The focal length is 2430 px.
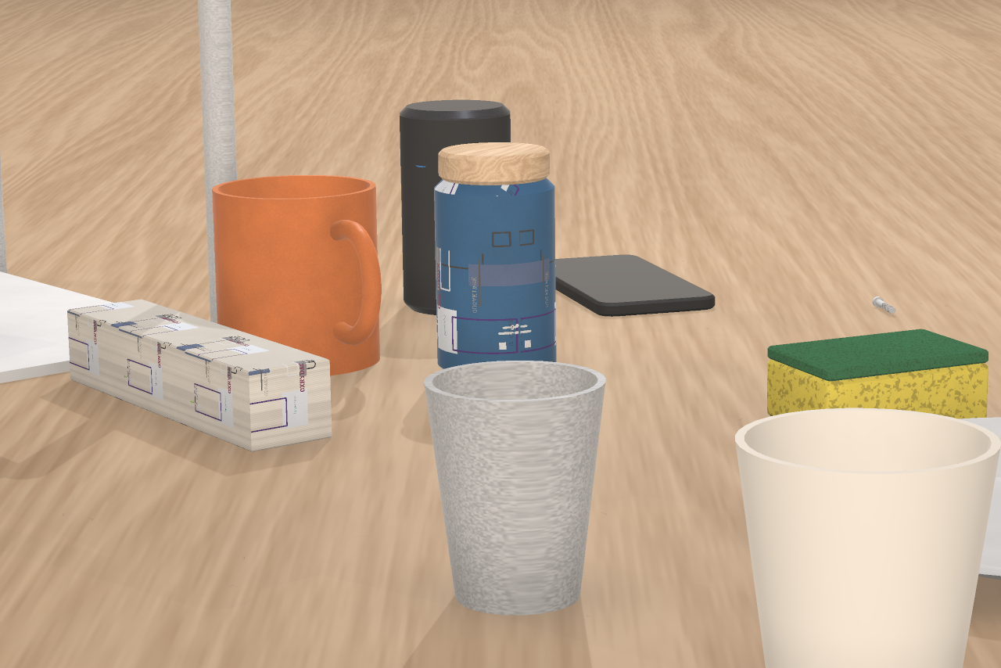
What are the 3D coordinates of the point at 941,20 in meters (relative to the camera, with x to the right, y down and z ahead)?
(0.625, -0.443, 3.442)

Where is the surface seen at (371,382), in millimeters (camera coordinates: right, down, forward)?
(-68, 25, 1277)

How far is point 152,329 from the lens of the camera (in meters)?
1.227

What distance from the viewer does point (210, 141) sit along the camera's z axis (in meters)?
1.343

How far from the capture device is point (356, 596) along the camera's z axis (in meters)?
0.925

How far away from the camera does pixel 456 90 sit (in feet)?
8.682

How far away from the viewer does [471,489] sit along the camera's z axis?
889 millimetres

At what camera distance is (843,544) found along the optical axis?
2.442 ft

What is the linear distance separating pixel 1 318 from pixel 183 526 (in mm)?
444

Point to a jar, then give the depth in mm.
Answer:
[495, 254], 1249 mm

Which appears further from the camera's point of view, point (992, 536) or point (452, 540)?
point (992, 536)

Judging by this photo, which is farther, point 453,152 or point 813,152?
point 813,152

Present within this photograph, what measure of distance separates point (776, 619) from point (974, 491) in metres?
0.075

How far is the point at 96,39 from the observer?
10.942ft

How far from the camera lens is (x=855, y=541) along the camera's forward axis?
74.3cm

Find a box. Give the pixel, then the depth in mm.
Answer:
[202, 374], 1168 mm

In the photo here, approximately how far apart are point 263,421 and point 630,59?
1.870 m

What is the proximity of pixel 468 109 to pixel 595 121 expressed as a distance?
0.939m

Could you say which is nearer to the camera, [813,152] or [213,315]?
[213,315]
